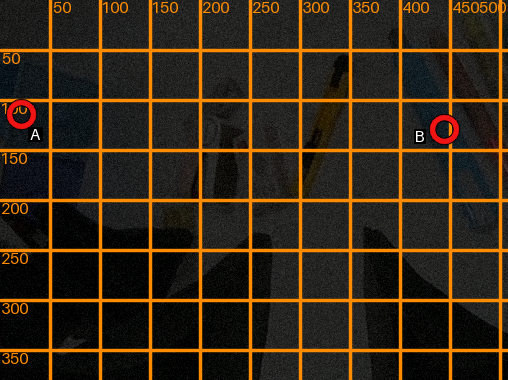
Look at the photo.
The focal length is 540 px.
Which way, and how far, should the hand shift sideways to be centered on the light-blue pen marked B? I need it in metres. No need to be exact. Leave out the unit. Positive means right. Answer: 0.07
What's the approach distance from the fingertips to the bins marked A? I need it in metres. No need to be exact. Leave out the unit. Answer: 0.23
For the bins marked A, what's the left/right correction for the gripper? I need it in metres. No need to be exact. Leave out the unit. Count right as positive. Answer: -0.25
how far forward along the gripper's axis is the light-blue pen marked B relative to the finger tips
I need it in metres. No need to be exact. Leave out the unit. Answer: 0.14
